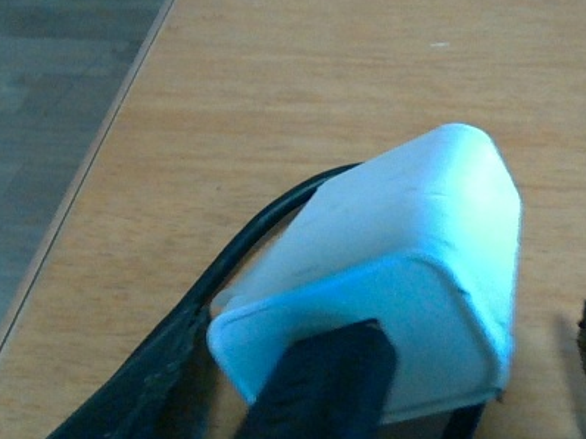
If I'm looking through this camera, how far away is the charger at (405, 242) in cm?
Approx. 7.8 cm

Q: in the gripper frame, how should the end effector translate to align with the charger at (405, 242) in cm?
Right 0.1 cm; up 2.7 cm

